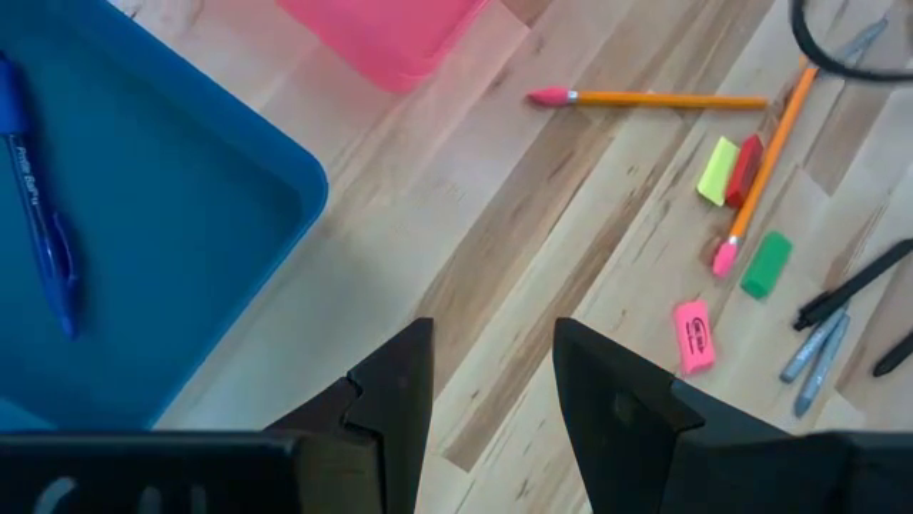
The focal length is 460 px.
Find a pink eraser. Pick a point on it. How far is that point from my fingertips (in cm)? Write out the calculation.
Where the fingertips would meet: at (502, 342), depth ≈ 11.0 cm
Pink eraser: at (692, 320), depth ≈ 32.2 cm
Ahead = object depth - fingertip depth = 32.2 - 11.0 = 21.2 cm
Right of the fingertips ≈ 15.3 cm
Down from the fingertips ≈ 2.2 cm
Straight-line distance = √(ahead² + right² + down²) = √(21.2² + 15.3² + 2.2²) = 26.2 cm
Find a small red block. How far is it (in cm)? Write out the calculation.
Location: (752, 147)
Edge pixels: (732, 205), (758, 136)
Size in pixels = √((758 - 732)² + (205 - 136)²) = 74 px
Actual size ≈ 5.4 cm
Distance from the camera = focal length · actual size / size in pixels = 460 · 5.4 / 74 = 33.6 cm
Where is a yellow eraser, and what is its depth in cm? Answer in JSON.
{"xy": [715, 179], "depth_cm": 32.8}
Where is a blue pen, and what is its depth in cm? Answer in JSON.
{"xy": [46, 223], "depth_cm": 22.3}
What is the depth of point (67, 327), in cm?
22.5
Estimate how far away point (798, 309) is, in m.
0.350
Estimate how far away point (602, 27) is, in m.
0.312
